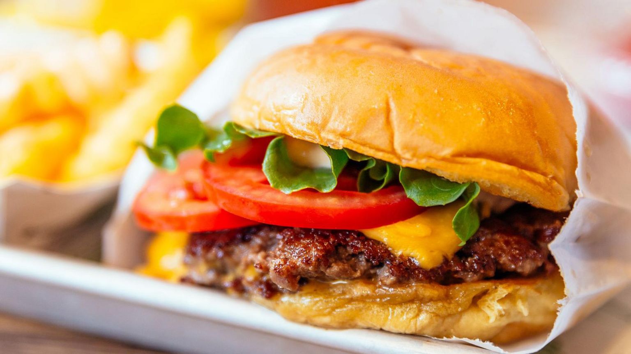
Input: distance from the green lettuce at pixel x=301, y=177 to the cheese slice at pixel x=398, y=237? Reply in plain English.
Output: 3.4 centimetres or so.
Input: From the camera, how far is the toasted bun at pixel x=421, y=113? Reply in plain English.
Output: Roughly 21.6 centimetres from the viewpoint.
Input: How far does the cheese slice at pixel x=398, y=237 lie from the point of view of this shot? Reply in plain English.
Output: Roughly 22.8 centimetres from the viewpoint.
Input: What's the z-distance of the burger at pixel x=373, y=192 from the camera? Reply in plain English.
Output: Around 23.1 centimetres.
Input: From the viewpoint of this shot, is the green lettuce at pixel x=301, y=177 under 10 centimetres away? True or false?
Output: false
